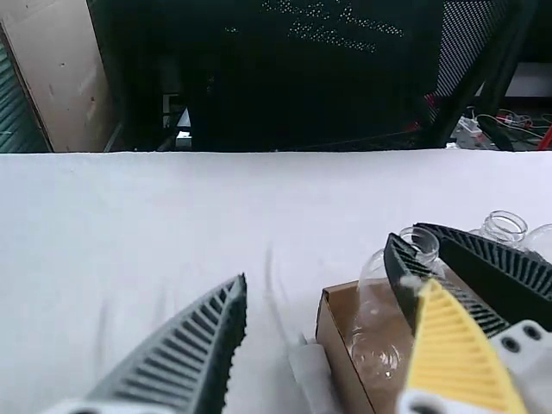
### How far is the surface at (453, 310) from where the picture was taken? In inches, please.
I'd estimate 4.3 inches.

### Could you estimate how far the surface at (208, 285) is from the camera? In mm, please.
Somewhere near 287 millimeters.

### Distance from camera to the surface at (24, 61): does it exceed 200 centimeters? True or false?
False

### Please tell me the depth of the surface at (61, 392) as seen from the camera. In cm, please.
It's 23.0 centimeters away.

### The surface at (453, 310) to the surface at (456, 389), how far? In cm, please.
roughly 2.9 centimeters

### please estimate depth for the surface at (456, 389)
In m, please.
0.085 meters from the camera.

